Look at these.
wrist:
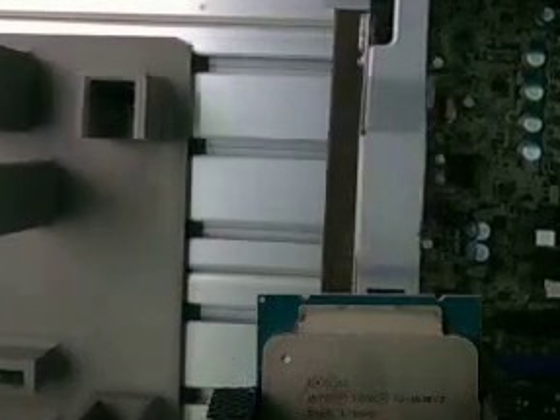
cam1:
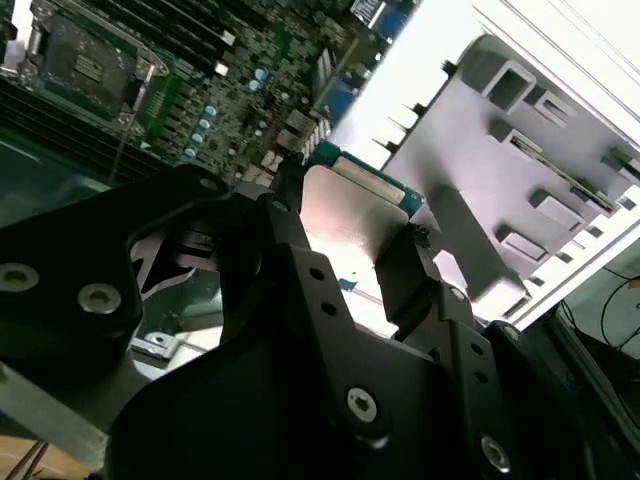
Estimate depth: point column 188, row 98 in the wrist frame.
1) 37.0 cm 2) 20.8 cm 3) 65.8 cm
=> 1
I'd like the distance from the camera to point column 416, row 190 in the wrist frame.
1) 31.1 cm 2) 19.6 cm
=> 2
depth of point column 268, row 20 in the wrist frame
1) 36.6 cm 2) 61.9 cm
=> 1
